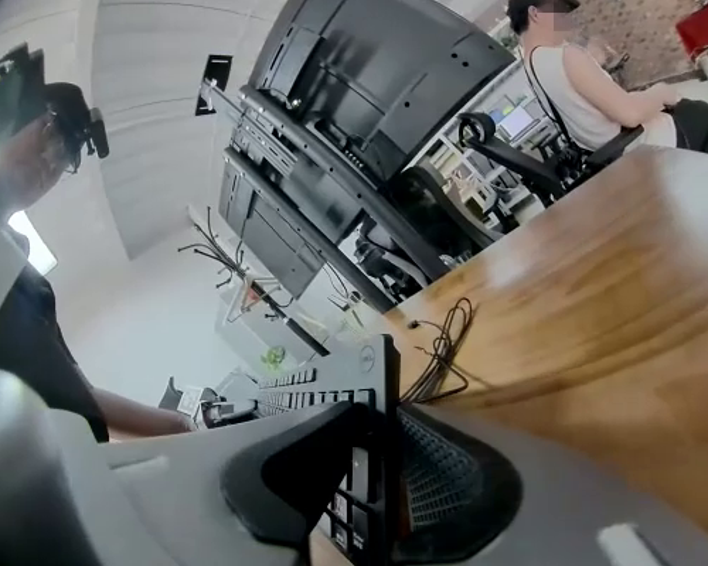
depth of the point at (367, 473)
0.08 metres
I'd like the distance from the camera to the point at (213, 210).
2.37 metres
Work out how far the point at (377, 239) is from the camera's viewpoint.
1.22 metres
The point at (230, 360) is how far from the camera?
1.77 metres
